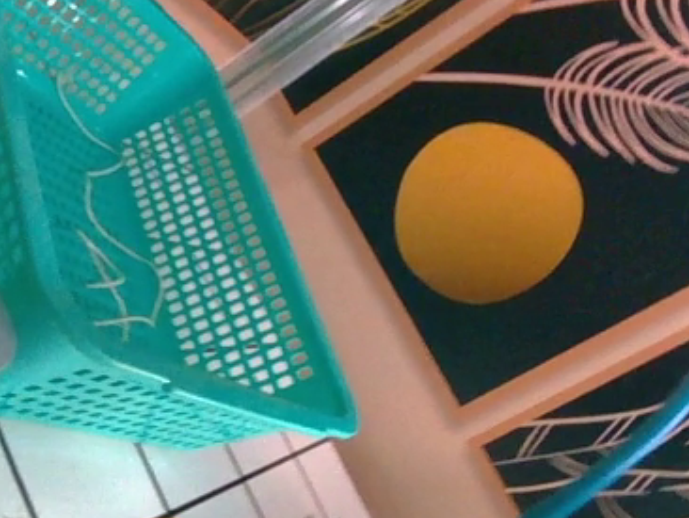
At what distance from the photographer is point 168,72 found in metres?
0.587

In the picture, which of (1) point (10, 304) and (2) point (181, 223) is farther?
(2) point (181, 223)

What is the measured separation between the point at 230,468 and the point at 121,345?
263mm

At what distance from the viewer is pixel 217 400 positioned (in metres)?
0.308

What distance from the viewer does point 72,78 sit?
1.807 feet

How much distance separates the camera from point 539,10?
2.434 feet

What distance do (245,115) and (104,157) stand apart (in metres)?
0.276

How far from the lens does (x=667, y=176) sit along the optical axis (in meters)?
0.697

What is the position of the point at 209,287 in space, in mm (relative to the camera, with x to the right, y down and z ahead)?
(-93, 20, 512)

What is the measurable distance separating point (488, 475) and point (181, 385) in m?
0.503

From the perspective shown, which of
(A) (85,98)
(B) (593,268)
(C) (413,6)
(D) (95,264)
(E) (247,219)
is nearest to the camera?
(D) (95,264)

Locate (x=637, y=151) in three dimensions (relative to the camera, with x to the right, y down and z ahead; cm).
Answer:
(27.0, -9.9, 70.7)

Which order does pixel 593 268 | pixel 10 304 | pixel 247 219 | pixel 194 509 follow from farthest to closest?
pixel 593 268 > pixel 247 219 > pixel 194 509 > pixel 10 304

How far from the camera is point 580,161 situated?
721mm

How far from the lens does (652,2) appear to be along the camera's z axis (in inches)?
28.00

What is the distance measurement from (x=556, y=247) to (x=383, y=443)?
256 mm

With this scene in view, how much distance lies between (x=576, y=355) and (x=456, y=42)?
0.330 m

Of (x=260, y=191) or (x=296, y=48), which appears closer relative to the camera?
(x=260, y=191)

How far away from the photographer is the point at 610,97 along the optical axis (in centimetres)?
71.7

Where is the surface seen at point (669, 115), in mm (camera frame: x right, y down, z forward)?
(296, -130, 701)

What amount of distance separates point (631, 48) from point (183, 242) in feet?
1.515

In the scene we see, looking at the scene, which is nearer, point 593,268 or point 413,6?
point 593,268

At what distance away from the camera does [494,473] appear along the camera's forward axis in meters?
0.718
